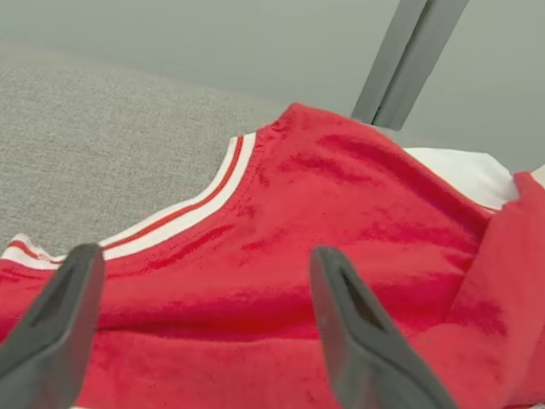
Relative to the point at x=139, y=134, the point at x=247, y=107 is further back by 8.2 cm.
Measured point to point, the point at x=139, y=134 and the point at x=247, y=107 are 10.7 cm apart.
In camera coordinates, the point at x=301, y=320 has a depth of 20.6 cm.
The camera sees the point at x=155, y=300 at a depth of 17.8 cm.
